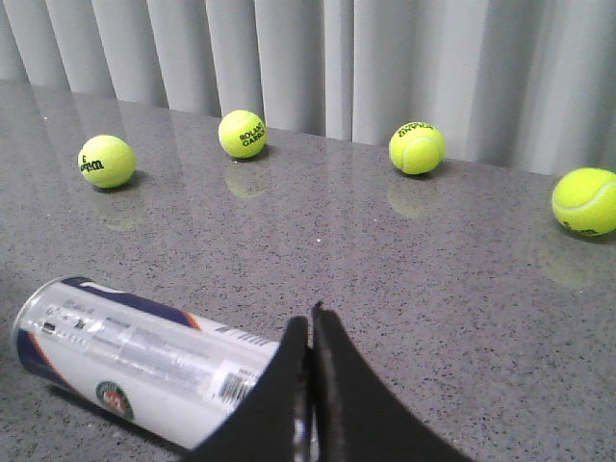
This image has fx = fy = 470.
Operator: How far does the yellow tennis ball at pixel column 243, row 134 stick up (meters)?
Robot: 0.059
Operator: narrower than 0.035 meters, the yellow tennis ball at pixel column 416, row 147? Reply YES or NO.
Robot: NO
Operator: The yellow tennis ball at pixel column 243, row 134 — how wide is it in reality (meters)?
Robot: 0.067
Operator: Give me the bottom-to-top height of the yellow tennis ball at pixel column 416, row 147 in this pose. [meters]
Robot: 0.063
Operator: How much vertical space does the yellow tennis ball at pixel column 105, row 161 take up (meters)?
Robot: 0.061
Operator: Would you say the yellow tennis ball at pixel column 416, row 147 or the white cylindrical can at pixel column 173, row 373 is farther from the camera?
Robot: yellow tennis ball
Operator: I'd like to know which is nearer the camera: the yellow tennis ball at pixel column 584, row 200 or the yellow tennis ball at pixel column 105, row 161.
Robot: yellow tennis ball at pixel column 584, row 200
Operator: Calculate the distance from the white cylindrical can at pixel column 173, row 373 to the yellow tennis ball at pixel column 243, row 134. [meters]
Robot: 0.435
